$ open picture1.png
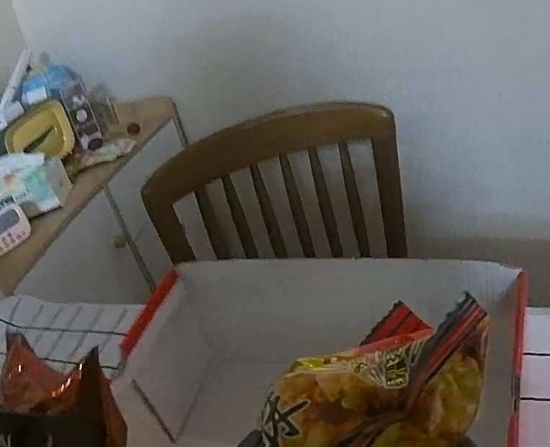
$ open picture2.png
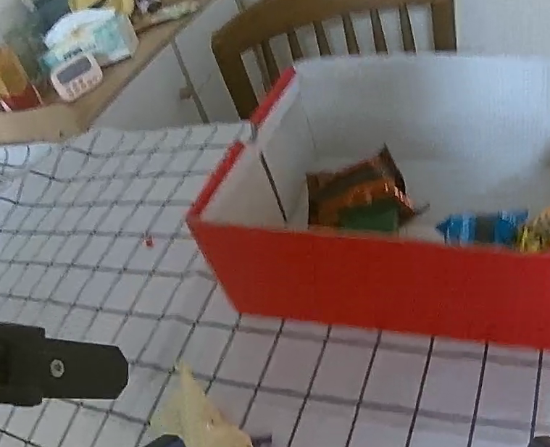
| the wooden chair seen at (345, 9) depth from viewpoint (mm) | 946 |
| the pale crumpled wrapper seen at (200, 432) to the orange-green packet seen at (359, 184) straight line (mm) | 221 |
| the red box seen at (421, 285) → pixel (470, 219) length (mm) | 70 |
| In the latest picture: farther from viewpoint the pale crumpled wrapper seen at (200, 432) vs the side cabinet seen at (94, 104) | side cabinet |
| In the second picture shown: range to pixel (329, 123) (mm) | 510 |
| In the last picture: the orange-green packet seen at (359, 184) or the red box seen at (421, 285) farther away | orange-green packet |
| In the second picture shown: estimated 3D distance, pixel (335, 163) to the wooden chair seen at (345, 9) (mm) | 543 |
